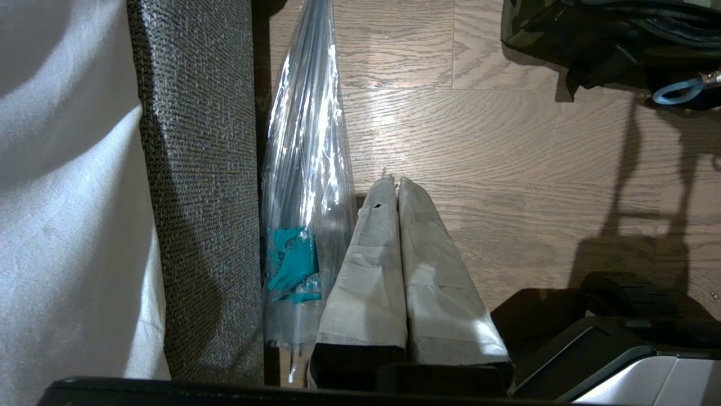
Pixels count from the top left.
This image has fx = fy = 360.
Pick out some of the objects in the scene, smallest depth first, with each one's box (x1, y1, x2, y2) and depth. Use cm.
1. white bed sheet: [0, 0, 170, 406], 15.8 cm
2. camouflage bag: [502, 0, 721, 88], 41.2 cm
3. light blue cord loop: [652, 78, 706, 105], 43.6 cm
4. clear plastic umbrella: [261, 0, 355, 381], 47.0 cm

